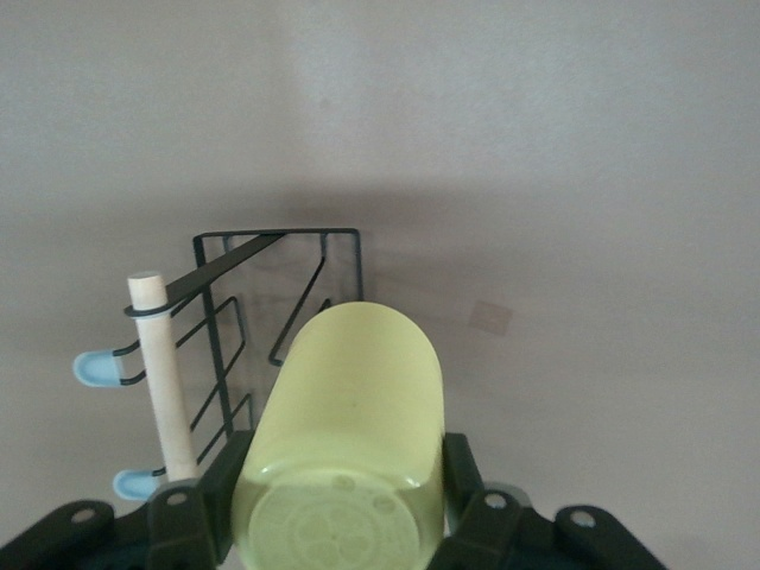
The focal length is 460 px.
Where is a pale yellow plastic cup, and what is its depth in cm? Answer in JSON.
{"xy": [339, 492], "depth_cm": 11.1}
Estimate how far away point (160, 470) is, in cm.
25.5
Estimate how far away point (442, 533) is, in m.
0.12
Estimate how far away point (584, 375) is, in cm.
36.4
